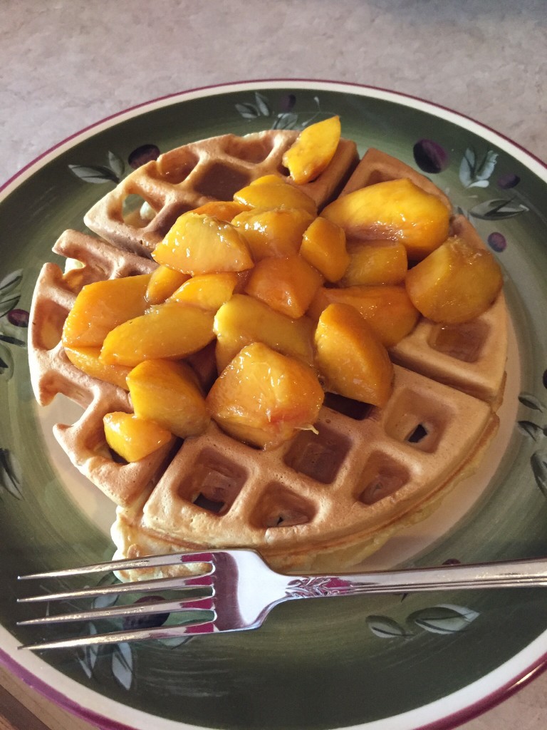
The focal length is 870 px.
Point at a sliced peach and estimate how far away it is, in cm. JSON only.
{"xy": [392, 216], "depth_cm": 30.9}
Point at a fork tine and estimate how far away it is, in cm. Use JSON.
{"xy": [128, 635], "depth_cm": 26.9}
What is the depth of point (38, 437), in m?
0.326
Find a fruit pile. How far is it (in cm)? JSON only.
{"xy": [273, 306], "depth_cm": 28.9}
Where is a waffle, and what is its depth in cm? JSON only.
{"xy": [310, 467], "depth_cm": 30.2}
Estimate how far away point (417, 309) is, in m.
0.304
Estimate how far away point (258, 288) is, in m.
0.291
